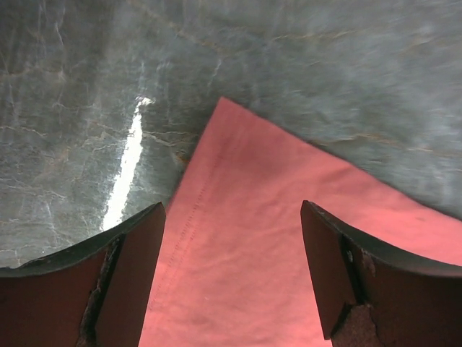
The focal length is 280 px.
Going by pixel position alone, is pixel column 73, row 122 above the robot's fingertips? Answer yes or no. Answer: yes
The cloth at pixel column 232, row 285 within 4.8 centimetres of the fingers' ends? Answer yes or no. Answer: no
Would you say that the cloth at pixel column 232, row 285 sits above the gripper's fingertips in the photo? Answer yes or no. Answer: no
